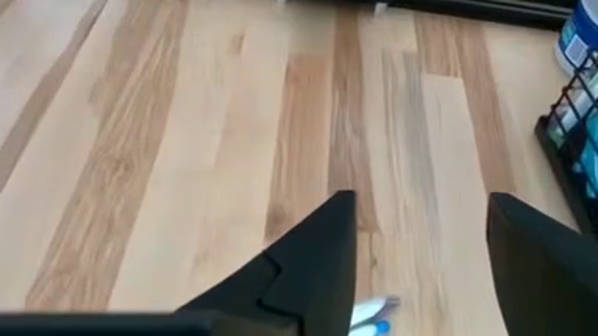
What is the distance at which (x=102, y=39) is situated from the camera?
1.562 ft

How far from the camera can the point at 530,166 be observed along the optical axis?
42.8 cm

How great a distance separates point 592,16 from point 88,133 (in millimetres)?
467

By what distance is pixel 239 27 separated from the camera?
50.6 cm

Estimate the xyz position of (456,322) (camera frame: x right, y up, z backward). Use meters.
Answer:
(0.107, -0.105, -0.341)

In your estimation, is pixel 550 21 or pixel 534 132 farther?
pixel 550 21

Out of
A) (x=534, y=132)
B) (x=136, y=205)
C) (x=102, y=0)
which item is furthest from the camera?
(x=102, y=0)

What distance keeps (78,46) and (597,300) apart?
484mm

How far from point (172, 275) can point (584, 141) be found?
13.16 inches

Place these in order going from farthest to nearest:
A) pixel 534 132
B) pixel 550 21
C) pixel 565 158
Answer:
pixel 550 21 → pixel 534 132 → pixel 565 158

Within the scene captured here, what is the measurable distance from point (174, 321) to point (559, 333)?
0.183ft

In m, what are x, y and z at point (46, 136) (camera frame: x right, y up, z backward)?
(-0.186, 0.025, -0.407)

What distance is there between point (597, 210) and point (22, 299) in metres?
0.405

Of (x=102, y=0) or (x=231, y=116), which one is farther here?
(x=102, y=0)

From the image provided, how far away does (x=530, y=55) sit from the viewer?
52.5 cm

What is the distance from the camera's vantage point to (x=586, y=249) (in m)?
0.072

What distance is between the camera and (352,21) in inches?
20.85

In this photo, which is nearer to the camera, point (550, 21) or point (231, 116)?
point (231, 116)

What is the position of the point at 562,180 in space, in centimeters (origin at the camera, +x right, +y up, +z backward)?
(22.7, -1.2, -41.1)

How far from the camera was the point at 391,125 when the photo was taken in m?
0.444

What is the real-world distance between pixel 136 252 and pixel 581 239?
32.1 cm

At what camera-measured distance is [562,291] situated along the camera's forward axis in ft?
0.220

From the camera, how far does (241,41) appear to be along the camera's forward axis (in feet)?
1.617
